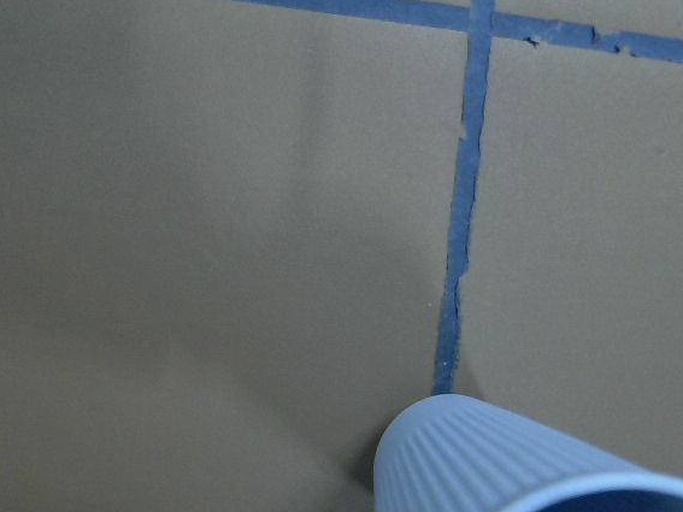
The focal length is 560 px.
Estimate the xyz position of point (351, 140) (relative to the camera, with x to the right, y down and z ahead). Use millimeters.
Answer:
(4, -45, 218)

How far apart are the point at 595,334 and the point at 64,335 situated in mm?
208

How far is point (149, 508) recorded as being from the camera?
0.212 meters

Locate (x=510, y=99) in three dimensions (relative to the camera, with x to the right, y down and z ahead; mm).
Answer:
(67, -63, 224)

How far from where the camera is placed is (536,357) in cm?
22.6

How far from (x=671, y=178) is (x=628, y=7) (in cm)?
7.2

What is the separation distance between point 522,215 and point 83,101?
0.572ft

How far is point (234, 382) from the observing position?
0.215m

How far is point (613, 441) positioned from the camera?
0.752 ft

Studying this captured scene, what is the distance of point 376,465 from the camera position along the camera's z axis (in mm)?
215

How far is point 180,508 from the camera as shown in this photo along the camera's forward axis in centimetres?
21.3

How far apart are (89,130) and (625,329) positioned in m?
0.225

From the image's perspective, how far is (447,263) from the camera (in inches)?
8.75

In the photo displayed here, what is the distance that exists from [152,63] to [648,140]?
20.0 centimetres

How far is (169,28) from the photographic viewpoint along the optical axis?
0.212 metres

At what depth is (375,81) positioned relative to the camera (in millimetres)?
219

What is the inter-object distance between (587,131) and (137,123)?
6.97 inches

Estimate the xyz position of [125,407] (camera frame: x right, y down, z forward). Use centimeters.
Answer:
(-8.1, 5.7, 21.2)
